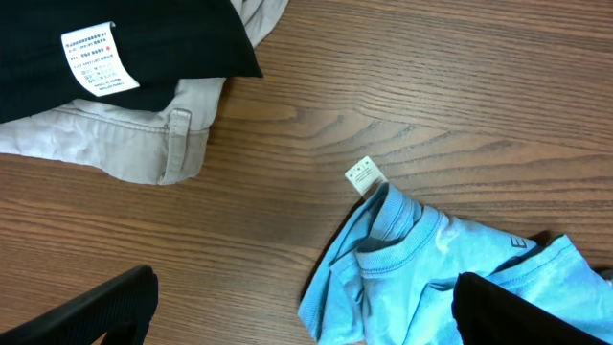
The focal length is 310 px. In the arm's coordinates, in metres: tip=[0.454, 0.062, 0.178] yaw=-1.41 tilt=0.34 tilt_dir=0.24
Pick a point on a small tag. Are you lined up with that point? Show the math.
Small tag: pixel (88, 43)
Where the gripper would land: (312, 188)
Offset right in the image ~ -0.110 m
Offset up in the image ~ 0.089 m
Image right, in the arm's axes = (cos(yaw), sin(yaw)) = (cos(-1.41), sin(-1.41)) = (0.160, -0.987)
Image up, in the arm's axes = (-sin(yaw), cos(yaw)) = (0.987, 0.160)
Move = offset right * image right + offset up * image up = -0.110 * (0.160, -0.987) + 0.089 * (0.987, 0.160) = (0.070, 0.123) m
New position = tip + move = (0.454, 0.062) + (0.070, 0.123) = (0.524, 0.185) m
Length of the move = sqrt(0.070**2 + 0.123**2) = 0.142 m
Lined up (within 0.02 m)? 0.142 >= 0.02, so no
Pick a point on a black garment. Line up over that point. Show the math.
Black garment: pixel (179, 37)
Where the gripper would land: (312, 188)
Offset right in the image ~ -0.067 m
Offset up in the image ~ 0.093 m
Image right, in the arm's axes = (cos(yaw), sin(yaw)) = (cos(-1.41), sin(-1.41)) = (0.160, -0.987)
Image up, in the arm's axes = (-sin(yaw), cos(yaw)) = (0.987, 0.160)
Move = offset right * image right + offset up * image up = -0.067 * (0.160, -0.987) + 0.093 * (0.987, 0.160) = (0.081, 0.081) m
New position = tip + move = (0.454, 0.062) + (0.081, 0.081) = (0.535, 0.143) m
Length of the move = sqrt(0.081**2 + 0.081**2) = 0.115 m
Lined up to begin with (within 0.02 m)? 0.115 >= 0.02, so no
